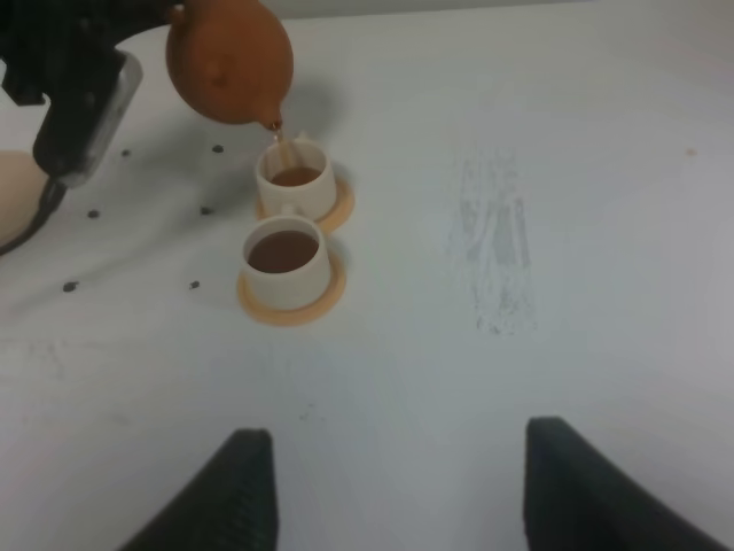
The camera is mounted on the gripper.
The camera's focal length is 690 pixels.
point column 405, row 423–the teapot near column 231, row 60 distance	0.23 m
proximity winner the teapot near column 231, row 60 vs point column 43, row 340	The teapot near column 231, row 60
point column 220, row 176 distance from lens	0.55 m
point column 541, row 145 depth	0.54 m
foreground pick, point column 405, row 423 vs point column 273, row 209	Point column 405, row 423
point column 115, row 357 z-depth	0.44 m
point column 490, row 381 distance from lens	0.41 m
